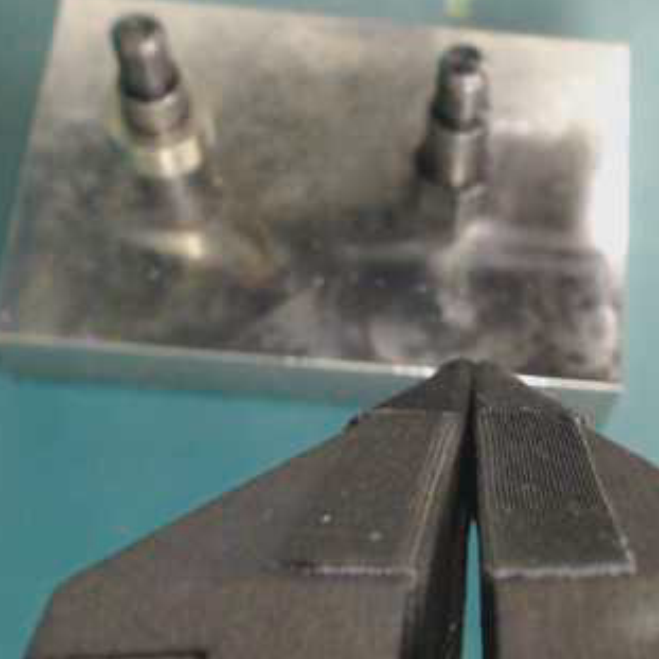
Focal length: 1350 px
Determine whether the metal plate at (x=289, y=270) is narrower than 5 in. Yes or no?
yes
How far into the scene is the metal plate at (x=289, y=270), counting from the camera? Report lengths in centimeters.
In camera coordinates, the metal plate at (x=289, y=270) has a depth of 32.7 cm.
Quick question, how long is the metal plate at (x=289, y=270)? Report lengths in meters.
Measured end to end, the metal plate at (x=289, y=270) is approximately 0.149 m.
